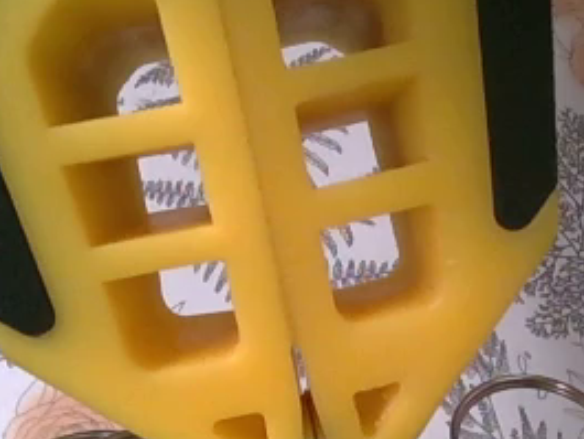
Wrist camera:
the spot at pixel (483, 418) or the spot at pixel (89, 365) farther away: the spot at pixel (483, 418)
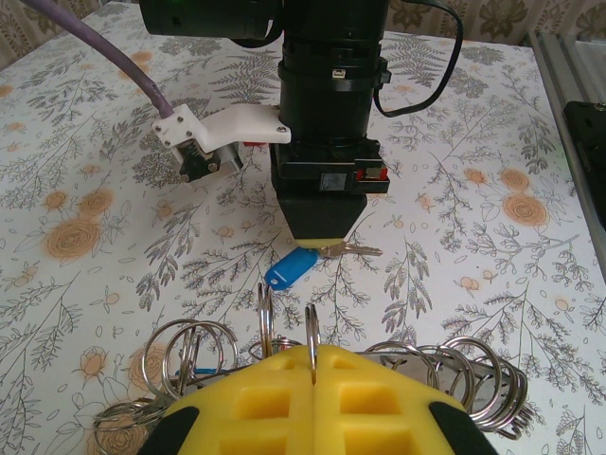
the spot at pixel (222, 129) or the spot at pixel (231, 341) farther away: the spot at pixel (231, 341)
